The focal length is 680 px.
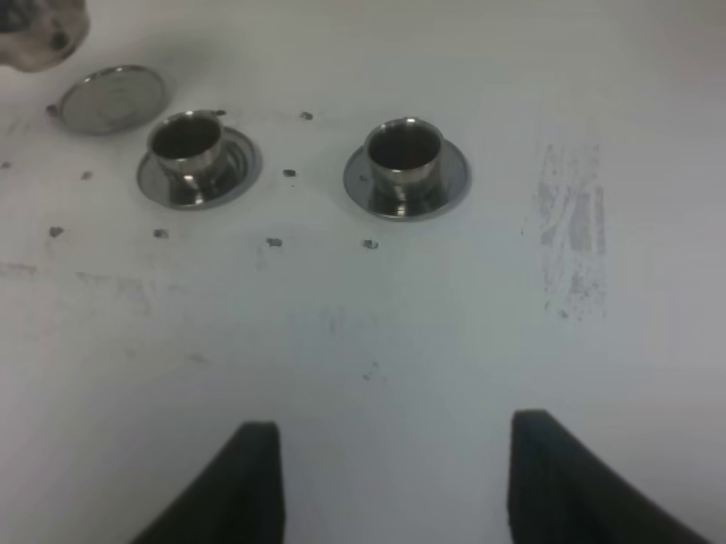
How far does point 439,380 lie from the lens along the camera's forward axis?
16.22 inches

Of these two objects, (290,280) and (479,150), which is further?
(479,150)

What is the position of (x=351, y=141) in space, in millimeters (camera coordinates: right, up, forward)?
(-8, 112, 566)

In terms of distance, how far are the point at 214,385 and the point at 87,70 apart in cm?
40.1

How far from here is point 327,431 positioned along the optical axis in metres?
0.40

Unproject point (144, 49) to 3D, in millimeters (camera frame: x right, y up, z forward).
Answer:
(-214, 225, 682)

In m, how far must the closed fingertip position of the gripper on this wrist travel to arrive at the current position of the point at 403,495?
0.26

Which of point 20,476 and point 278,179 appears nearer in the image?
point 20,476

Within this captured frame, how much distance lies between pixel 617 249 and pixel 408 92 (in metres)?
0.24

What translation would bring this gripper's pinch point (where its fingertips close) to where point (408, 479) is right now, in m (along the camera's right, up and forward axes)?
(0.022, -0.080, 0.254)

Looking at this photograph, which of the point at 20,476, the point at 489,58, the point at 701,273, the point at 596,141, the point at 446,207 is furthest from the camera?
the point at 489,58

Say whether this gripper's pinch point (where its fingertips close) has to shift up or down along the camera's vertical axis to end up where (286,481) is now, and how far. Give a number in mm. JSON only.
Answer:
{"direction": "down", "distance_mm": 82}

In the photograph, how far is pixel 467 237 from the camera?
48.5 centimetres

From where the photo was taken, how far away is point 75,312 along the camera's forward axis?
47.2 centimetres

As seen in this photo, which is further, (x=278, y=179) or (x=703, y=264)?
(x=278, y=179)

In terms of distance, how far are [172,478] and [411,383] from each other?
0.481 ft

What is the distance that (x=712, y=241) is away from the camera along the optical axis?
463mm

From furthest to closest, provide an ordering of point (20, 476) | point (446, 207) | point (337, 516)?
point (446, 207) > point (20, 476) > point (337, 516)

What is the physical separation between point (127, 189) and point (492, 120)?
302 millimetres

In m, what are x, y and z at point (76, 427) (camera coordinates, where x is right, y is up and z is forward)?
(-0.170, -0.090, 0.413)

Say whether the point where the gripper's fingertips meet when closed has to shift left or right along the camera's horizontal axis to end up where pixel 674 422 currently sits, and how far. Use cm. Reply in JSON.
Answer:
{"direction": "right", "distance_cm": 4.4}

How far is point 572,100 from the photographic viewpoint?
1.884 feet

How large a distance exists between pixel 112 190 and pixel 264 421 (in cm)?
25.6

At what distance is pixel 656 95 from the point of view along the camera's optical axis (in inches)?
22.39

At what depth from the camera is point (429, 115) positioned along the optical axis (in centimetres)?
58.0

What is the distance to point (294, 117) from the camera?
0.59 metres

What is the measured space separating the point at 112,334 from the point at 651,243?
367 mm
